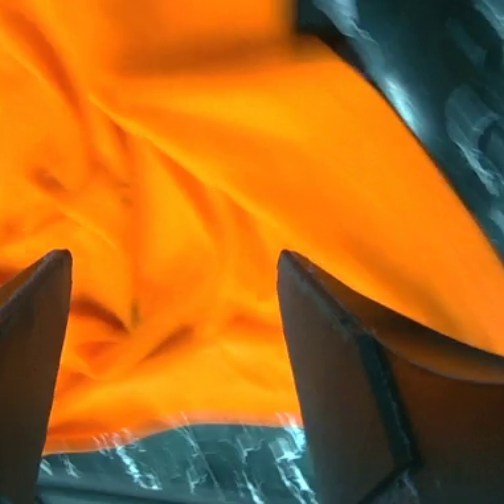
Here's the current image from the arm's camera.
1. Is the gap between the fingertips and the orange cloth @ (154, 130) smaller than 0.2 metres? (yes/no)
Yes
